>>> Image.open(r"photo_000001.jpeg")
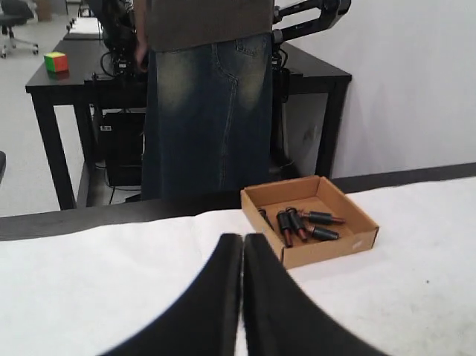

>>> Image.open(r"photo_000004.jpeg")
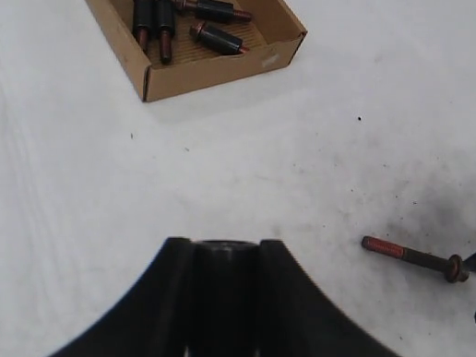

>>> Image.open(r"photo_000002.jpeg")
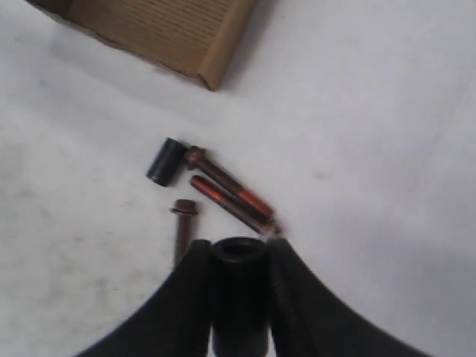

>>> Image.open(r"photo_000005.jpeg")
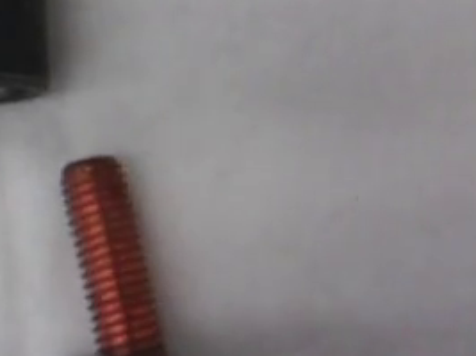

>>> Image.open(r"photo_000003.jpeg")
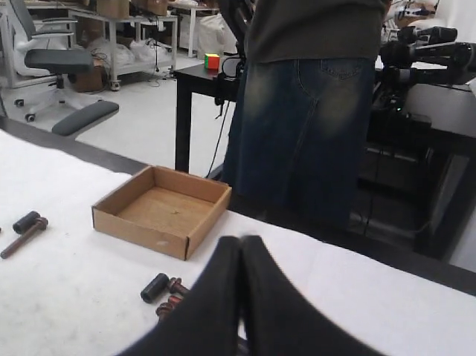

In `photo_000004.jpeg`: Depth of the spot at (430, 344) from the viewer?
312 mm
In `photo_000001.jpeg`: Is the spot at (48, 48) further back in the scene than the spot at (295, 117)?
yep
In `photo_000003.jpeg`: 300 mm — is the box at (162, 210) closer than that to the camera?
nope
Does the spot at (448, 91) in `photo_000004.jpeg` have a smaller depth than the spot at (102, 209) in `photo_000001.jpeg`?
yep
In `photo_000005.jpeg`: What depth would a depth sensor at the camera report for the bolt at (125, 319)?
113 mm
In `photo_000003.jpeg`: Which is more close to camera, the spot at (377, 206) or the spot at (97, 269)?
the spot at (97, 269)
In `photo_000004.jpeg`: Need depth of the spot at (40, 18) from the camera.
374 mm
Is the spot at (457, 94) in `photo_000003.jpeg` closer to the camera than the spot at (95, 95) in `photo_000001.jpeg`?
nope
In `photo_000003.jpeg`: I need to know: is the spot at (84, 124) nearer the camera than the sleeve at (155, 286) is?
nope
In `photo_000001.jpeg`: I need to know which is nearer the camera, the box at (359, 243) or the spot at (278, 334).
the spot at (278, 334)
